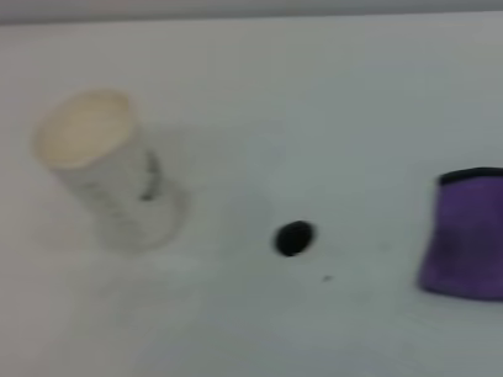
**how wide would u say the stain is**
2.8cm

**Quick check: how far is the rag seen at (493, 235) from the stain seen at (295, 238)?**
12.0cm

